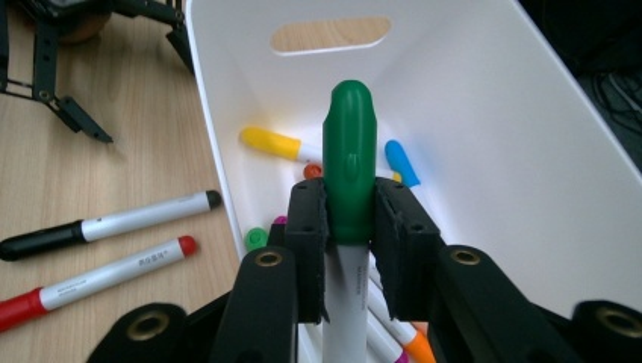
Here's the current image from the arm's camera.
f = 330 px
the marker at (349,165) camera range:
97 mm
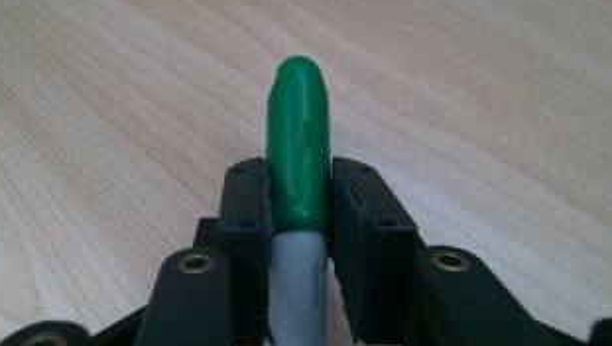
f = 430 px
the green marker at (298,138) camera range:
97 mm
